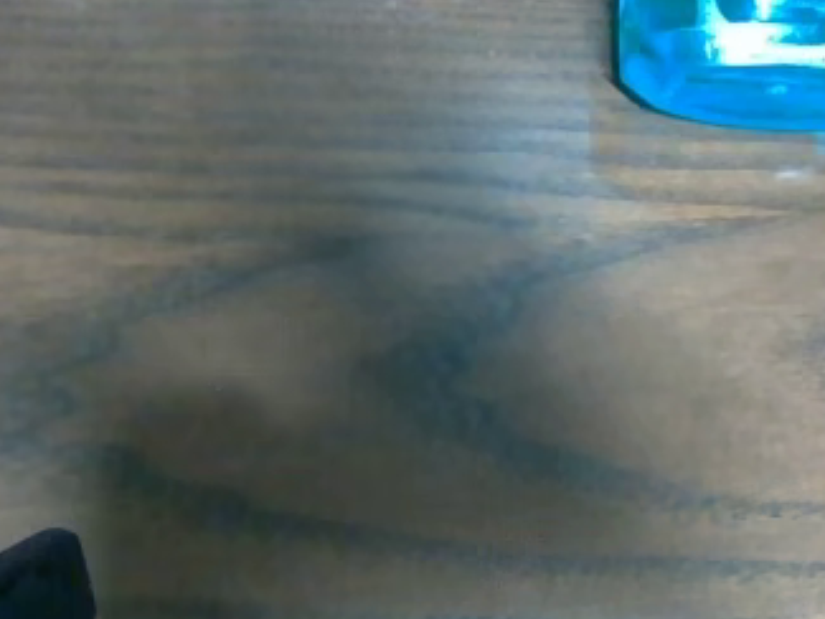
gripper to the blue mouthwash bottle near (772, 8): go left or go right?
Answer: The blue mouthwash bottle near (772, 8)? right.
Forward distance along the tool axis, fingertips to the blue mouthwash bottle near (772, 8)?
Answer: Something like 12.6 centimeters.
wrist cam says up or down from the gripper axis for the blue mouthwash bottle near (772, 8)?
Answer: Move up in the image.
